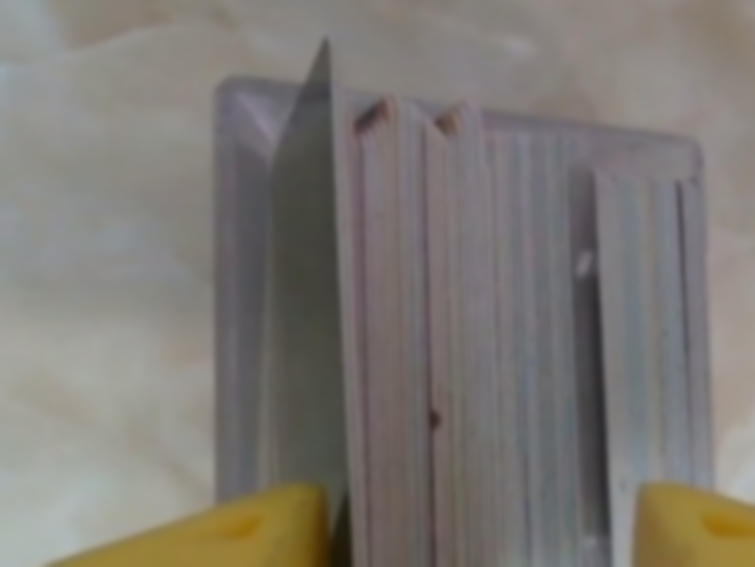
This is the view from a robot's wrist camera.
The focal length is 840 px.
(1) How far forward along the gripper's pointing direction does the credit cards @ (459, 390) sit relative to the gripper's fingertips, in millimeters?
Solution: 18 mm
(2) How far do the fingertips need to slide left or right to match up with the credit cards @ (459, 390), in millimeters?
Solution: 3 mm to the left
